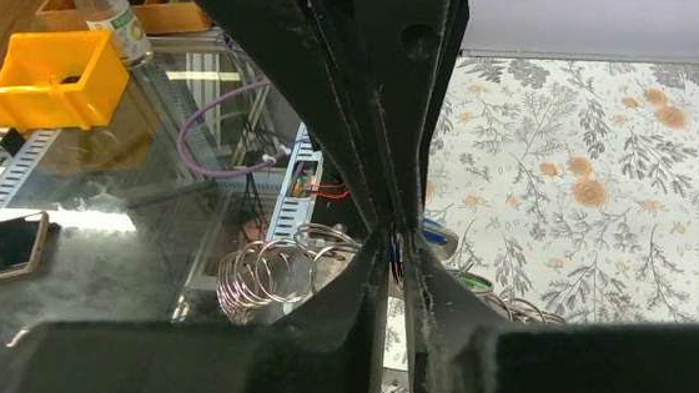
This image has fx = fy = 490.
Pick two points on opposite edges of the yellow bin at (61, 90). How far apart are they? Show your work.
Actual size ≈ 13.4 cm
Edge pixels: (61, 32), (62, 126)
Size in the image = √((62 - 61)² + (126 - 32)²) = 94 px
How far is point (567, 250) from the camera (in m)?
0.525
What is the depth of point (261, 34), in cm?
9.7
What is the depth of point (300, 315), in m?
0.082
